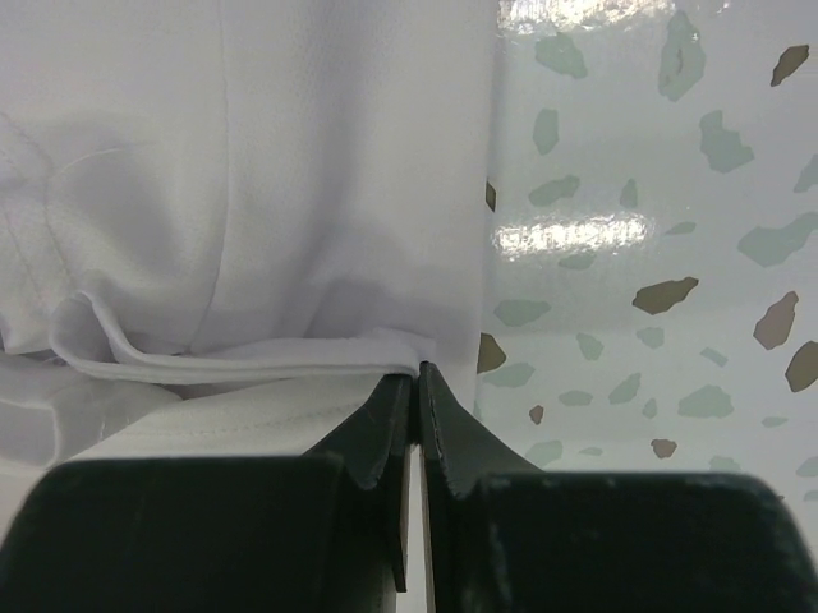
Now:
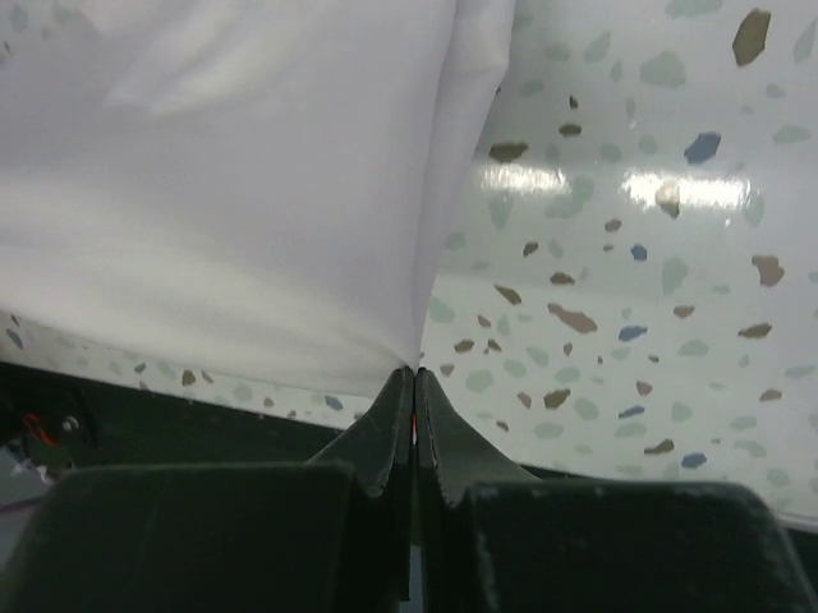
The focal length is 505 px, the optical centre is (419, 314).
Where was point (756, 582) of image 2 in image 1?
on the gripper
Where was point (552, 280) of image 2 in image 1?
out of view
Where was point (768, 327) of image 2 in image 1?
out of view
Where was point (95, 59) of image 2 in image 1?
out of view
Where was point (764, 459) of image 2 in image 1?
out of view
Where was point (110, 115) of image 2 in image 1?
out of view
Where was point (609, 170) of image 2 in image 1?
out of view
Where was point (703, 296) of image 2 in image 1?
out of view
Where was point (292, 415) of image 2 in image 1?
out of view
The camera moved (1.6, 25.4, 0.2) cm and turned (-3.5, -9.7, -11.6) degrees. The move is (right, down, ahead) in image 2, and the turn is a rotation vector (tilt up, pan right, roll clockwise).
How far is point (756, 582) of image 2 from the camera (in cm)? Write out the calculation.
In image 1: it moves with the camera, so can't triangulate
Depth ≈ 2.9 cm
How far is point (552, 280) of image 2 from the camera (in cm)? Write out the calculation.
In image 1: out of view, so can't triangulate
Depth ≈ 28.3 cm
